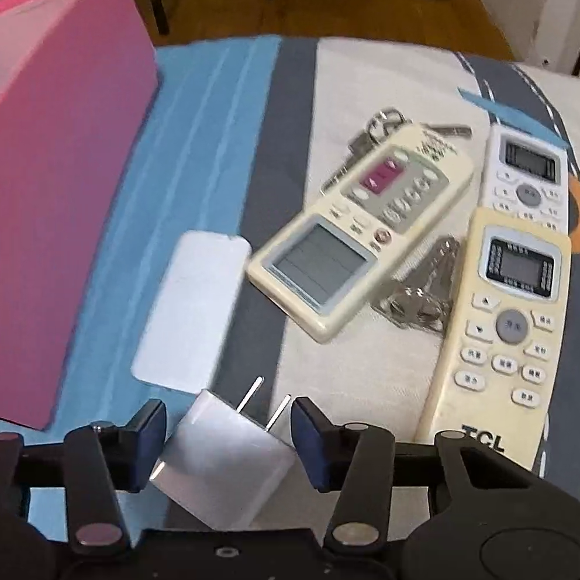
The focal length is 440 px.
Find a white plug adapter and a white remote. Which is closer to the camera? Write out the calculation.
White plug adapter: at (224, 459), depth ≈ 15.4 cm
White remote: at (528, 174), depth ≈ 18.8 cm
Depths: 15.4 < 18.8
Closer: white plug adapter
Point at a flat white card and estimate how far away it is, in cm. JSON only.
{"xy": [194, 307], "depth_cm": 20.0}
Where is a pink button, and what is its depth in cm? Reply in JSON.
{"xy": [383, 176], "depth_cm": 20.2}
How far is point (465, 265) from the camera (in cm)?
16.5
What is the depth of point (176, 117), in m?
0.275
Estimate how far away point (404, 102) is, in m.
0.242
